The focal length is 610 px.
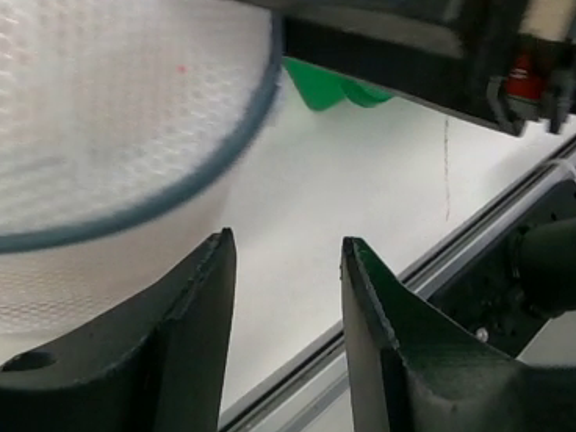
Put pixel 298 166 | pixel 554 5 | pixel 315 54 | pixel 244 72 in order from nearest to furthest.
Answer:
1. pixel 554 5
2. pixel 244 72
3. pixel 315 54
4. pixel 298 166

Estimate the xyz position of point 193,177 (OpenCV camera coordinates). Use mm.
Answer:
(-24, -10, 154)

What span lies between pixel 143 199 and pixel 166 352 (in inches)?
2.68

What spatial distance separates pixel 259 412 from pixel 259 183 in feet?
0.40

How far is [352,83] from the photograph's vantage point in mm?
327

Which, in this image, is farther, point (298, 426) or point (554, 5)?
point (298, 426)

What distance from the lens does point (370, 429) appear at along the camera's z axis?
89 millimetres

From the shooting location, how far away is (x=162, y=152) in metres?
0.15

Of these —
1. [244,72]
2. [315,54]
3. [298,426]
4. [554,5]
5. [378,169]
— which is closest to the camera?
[554,5]

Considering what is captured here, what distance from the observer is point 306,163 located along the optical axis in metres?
0.37

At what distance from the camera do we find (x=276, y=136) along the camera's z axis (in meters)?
0.37

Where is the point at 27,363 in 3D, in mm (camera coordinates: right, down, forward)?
(-31, 18, 76)

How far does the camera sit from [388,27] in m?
0.11

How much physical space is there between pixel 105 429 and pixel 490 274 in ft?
1.28

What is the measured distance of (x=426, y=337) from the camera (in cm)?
8.6

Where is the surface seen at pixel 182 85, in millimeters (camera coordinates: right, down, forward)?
(-27, -33, 154)

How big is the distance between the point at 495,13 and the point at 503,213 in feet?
1.20

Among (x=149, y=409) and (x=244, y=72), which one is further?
(x=244, y=72)

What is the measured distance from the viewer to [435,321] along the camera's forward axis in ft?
0.30

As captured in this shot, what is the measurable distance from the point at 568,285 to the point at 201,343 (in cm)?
34.6

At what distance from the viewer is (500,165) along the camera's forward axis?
0.47 m

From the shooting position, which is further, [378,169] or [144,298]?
[378,169]

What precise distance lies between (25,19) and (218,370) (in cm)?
8.9
